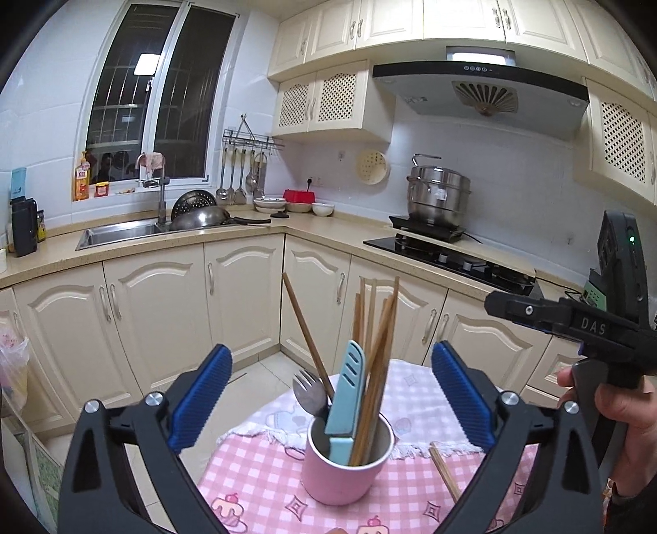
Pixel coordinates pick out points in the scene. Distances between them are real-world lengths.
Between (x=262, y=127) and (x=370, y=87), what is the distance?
80.7 centimetres

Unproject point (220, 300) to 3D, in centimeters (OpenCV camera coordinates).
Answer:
(-49.7, 11.5, 106.0)

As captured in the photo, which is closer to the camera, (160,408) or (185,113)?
(160,408)

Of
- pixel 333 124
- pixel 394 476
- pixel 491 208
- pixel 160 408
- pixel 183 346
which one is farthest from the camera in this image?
pixel 333 124

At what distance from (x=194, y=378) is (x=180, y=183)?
1.580m

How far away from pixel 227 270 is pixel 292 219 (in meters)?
0.531

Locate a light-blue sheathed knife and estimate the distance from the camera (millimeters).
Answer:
(347, 394), 216 millimeters

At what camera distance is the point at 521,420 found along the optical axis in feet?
0.167

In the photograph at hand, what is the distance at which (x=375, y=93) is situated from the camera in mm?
1091

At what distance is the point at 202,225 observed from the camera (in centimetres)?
100.4

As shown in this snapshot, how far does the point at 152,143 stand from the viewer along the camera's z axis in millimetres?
1044

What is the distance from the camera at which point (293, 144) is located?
1.720 meters

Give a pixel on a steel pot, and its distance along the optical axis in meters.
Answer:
(437,195), 0.918 meters

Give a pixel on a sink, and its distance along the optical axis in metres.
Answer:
(119, 231), 0.845 metres

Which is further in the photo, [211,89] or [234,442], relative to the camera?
[211,89]

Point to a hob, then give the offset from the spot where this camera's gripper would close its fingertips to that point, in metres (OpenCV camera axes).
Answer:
(451,256), offset (0.447, -0.103, 0.730)

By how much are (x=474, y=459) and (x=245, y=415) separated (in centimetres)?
105.1

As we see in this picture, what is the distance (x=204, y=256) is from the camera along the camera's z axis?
93.5cm

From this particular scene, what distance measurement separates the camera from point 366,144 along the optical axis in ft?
4.753

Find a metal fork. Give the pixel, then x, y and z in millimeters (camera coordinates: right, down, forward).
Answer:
(308, 392), at (-20, 106, 212)

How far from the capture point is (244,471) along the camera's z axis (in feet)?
0.724

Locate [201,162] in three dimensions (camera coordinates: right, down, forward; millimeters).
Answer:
(-831, -723, 1357)

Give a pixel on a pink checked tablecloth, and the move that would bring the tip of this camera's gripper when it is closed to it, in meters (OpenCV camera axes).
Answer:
(255, 481), offset (-0.088, 0.205, 0.081)
